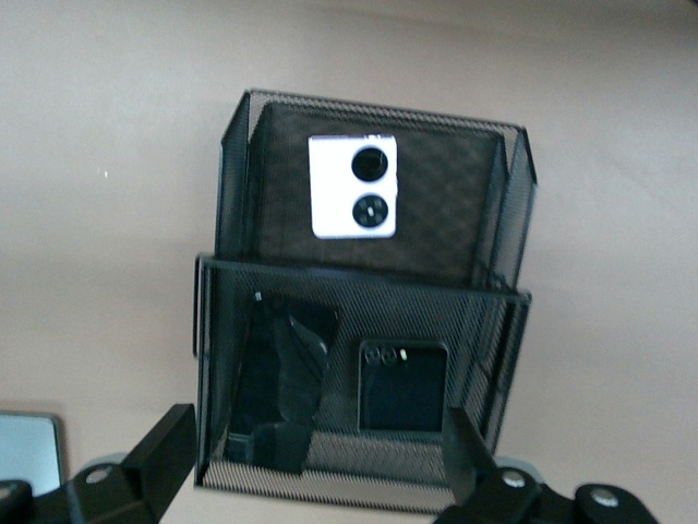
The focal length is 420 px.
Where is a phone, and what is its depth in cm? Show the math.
Location: (400, 371)
Edges: (401, 430), (403, 339)
Size in pixels = √((403 − 401)² + (430 − 339)²) = 91 px
True size ≈ 7.8 cm
Distance from the camera = focal length × true size ÷ size in pixels = 420 × 7.8 ÷ 91 = 36.0 cm
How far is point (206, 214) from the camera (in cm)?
45.6
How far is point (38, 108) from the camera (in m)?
0.434
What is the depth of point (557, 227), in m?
0.456
